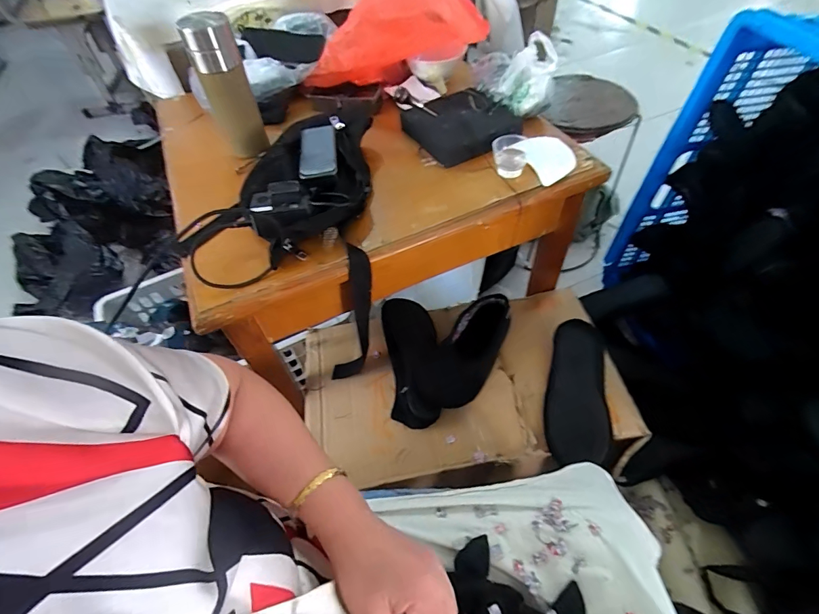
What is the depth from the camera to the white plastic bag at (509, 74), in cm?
68.0
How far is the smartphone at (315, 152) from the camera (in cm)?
60.4
